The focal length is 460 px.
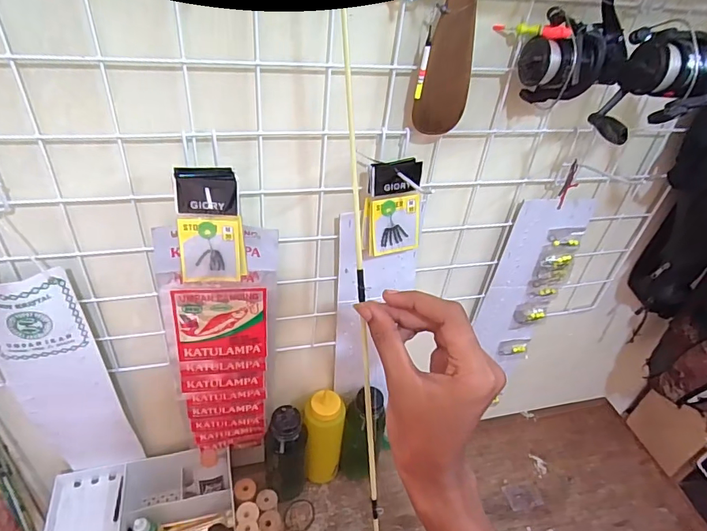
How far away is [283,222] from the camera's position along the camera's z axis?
1.594 ft

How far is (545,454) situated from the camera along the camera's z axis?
816mm

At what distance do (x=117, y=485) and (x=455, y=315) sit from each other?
595 mm

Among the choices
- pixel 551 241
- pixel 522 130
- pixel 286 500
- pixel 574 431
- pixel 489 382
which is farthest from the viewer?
pixel 574 431

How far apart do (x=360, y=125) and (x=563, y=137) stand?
0.23 metres

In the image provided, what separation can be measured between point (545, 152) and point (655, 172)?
16.6 centimetres

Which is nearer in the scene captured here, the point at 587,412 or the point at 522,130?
the point at 522,130

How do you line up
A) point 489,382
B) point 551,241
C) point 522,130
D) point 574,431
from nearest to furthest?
point 489,382 < point 522,130 < point 551,241 < point 574,431

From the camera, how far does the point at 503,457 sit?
31.69 inches

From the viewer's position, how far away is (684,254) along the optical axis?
22.42 inches

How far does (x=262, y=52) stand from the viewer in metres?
0.37

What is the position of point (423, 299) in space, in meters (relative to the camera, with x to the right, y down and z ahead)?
(0.045, 0.022, 0.293)

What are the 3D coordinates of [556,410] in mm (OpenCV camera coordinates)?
(407, 292, 915)

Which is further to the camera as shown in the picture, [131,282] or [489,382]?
[131,282]

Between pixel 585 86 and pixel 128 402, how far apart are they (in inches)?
25.09

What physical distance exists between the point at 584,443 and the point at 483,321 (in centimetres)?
39.9

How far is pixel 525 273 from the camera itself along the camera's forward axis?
0.59m

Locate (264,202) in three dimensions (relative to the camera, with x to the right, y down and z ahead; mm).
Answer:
(-90, -64, 464)

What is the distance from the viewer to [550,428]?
865 millimetres

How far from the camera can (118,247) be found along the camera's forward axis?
17.65 inches

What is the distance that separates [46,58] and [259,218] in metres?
0.21

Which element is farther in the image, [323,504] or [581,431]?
[581,431]

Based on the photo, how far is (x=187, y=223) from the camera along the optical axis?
388 millimetres
